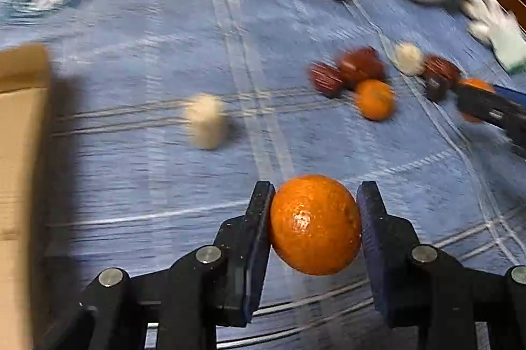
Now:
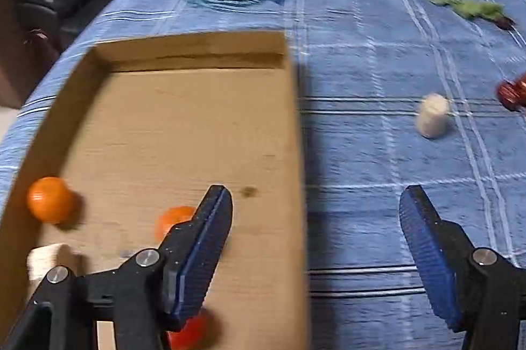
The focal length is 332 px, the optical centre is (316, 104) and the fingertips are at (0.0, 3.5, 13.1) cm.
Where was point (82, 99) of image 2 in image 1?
out of view
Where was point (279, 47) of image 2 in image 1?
[39, 63]
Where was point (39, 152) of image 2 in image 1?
out of view
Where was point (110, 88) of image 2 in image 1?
out of view
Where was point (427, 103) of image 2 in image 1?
[192, 106]
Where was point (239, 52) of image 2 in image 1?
[11, 74]
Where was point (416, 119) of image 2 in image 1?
[186, 128]
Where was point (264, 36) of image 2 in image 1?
[28, 52]
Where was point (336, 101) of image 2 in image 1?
[102, 116]
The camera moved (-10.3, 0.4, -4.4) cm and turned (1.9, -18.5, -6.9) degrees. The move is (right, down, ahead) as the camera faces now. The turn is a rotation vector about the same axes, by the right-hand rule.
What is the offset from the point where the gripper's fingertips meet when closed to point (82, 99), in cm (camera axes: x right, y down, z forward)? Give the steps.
Match in image 1: out of view, so can't triangulate
Depth ≈ 25.5 cm
Right of the camera ≈ -22.0 cm
Down from the camera ≈ -0.5 cm
Offset = (right, down, depth) - fingertips = (-22.0, -0.5, 25.5) - (0.0, 3.5, 13.1) = (-22.0, -4.0, 12.4) cm
Would the fingertips close on that exact spot? no
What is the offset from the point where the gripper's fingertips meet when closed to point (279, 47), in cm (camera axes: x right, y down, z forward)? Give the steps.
Match in image 1: (39, 63)
Lens distortion: too large to triangulate
Depth ≈ 30.2 cm
Right of the camera = (x - centre x) * depth / focal length = (279 - 316) * 30.2 / 332 = -3.4 cm
Down from the camera = (y - centre y) * depth / focal length = (47 - 104) * 30.2 / 332 = -5.2 cm
Offset = (right, down, depth) - fingertips = (-3.4, -5.2, 30.2) - (0.0, 3.5, 13.1) = (-3.4, -8.7, 17.1) cm
Would the fingertips close on that exact spot? no
